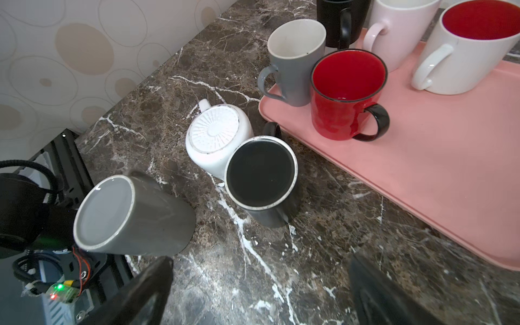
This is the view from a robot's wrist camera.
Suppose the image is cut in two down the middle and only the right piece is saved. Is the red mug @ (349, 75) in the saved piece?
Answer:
yes
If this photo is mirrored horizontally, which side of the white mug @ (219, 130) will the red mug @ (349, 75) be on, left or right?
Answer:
left
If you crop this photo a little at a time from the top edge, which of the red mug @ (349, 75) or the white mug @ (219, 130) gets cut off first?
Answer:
the red mug
